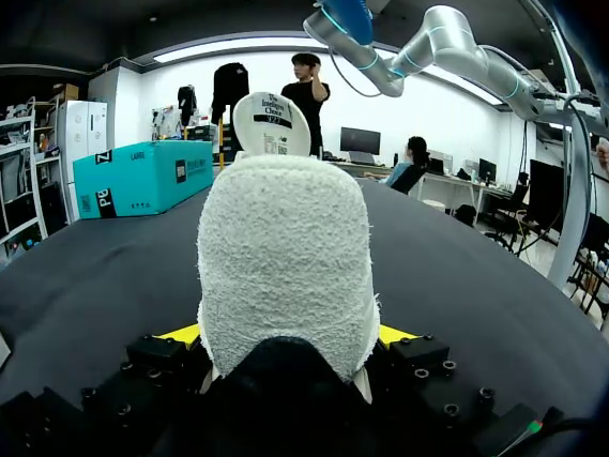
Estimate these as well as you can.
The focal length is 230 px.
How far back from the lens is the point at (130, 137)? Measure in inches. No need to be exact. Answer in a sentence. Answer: From the lens, the point at (130, 137) is about 102 inches away.
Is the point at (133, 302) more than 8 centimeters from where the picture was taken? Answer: Yes
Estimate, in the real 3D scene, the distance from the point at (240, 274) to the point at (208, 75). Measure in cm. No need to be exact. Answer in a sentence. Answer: Measured in 3D, the distance from the point at (240, 274) to the point at (208, 75) is 378 centimeters.
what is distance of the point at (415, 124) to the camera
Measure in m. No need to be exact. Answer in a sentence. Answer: From the viewpoint of this photo, the point at (415, 124) is 3.06 meters away.
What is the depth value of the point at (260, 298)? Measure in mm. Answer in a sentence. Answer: Along the camera's viewing axis, the point at (260, 298) is 63 millimeters out.
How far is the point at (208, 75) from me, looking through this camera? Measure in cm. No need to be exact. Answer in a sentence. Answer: Seen from the camera, the point at (208, 75) lies at a depth of 264 centimeters.
